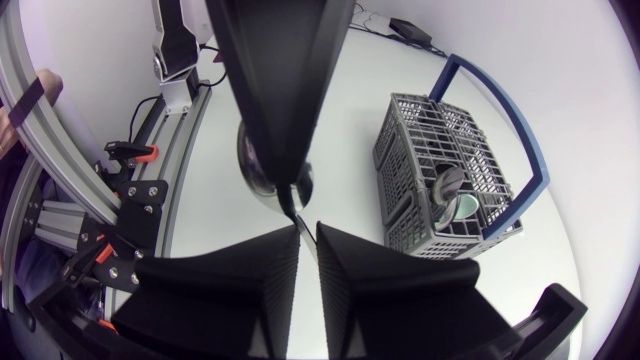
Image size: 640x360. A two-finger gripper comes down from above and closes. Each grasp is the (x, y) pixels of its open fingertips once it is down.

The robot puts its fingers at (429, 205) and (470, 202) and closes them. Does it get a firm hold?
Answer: Yes

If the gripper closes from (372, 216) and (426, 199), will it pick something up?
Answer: No

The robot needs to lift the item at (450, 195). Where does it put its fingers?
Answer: [[433, 162], [459, 245]]

